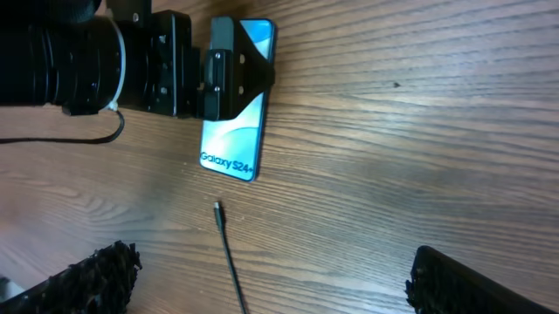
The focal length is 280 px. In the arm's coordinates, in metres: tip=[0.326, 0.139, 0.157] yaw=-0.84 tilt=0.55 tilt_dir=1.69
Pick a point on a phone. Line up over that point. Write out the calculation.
Phone: pixel (231, 138)
Going straight down, the gripper lands at: (365, 174)
Error right in the image ≈ -0.133 m
Error up in the image ≈ 0.028 m
Image right, in the arm's axes = (cos(yaw), sin(yaw)) = (cos(-0.84), sin(-0.84)) = (0.667, -0.745)
Image up, in the arm's axes = (-sin(yaw), cos(yaw)) = (0.745, 0.667)
Move = error right × image right + error up × image up = -0.133 × (0.667, -0.745) + 0.028 × (0.745, 0.667) = (-0.068, 0.118) m
New position = tip + move = (0.326, 0.139) + (-0.068, 0.118) = (0.258, 0.257) m
Length of the move = √((-0.068)² + 0.118²) = 0.136 m
Lined up before the move (within 0.02 m)? 0.136 ≥ 0.02, so no
